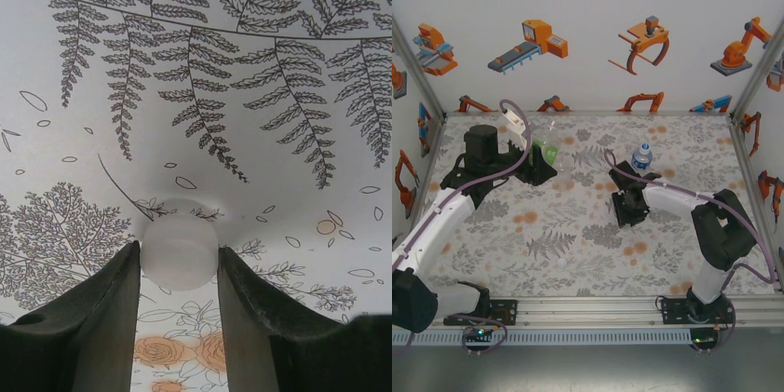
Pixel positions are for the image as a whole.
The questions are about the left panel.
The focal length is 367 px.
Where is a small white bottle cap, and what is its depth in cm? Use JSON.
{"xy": [179, 252], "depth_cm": 14.2}
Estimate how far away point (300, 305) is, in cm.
8.6
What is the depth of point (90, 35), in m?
0.110
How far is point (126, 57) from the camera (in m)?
0.113
